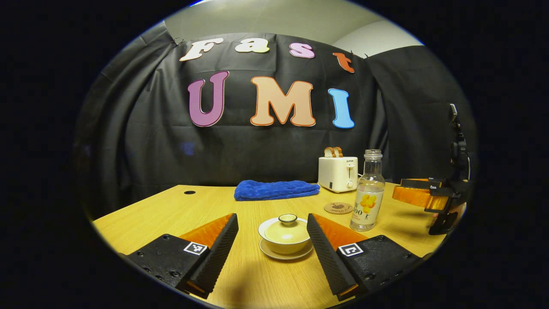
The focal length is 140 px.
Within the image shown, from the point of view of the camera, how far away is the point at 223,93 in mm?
567

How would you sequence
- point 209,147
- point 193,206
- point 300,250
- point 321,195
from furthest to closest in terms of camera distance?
point 209,147 → point 321,195 → point 193,206 → point 300,250

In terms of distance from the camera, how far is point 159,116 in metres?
0.520

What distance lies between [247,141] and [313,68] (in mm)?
670

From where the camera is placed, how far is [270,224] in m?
0.183

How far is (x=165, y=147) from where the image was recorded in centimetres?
56.6

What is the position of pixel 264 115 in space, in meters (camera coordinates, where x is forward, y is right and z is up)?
(0.654, -0.044, 0.230)

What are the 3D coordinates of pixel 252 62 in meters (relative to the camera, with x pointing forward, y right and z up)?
(0.633, -0.124, 0.638)

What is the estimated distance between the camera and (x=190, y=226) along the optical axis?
236 millimetres

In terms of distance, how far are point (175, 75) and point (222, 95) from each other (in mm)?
435

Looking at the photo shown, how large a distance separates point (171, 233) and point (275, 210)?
30.1cm

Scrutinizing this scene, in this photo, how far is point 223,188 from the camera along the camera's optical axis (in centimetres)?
63.5

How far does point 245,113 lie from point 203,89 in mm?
291

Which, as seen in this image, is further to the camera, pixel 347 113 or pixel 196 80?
pixel 347 113

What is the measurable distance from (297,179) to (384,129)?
0.748m

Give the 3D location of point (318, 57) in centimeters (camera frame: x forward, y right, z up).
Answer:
(68.5, 32.1, 78.8)

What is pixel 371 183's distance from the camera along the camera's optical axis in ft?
0.656

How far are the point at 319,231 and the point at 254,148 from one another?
1.947 ft

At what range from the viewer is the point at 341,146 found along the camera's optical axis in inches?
28.54

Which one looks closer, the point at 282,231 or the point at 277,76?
the point at 282,231

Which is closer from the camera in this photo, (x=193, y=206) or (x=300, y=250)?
(x=300, y=250)

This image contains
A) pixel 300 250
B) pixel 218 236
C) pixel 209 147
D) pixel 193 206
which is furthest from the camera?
pixel 209 147

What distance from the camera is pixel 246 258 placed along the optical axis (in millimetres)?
158
